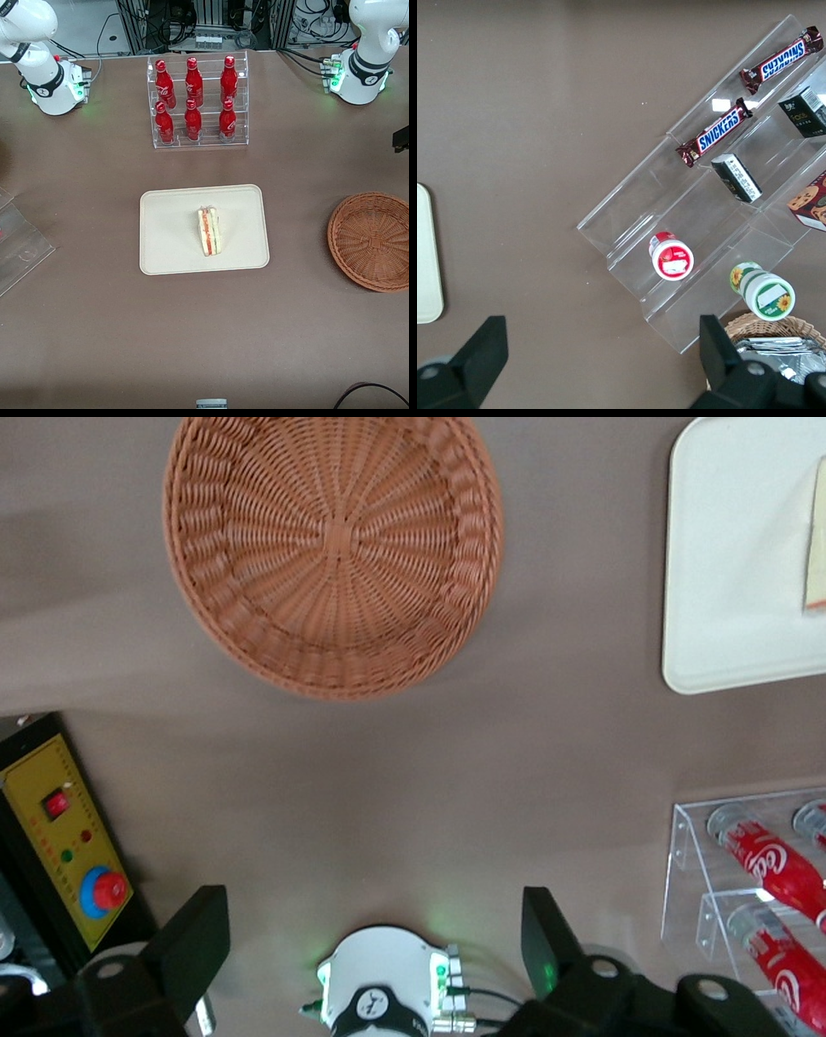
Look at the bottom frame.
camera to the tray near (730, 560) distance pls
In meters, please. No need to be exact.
around 0.49 meters
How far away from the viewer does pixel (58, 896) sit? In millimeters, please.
around 523 millimeters
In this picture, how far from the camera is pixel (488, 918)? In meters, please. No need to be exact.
around 0.69 meters
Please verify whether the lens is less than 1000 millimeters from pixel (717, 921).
yes
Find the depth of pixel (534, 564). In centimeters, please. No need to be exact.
around 50 centimeters
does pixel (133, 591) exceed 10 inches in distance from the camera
yes
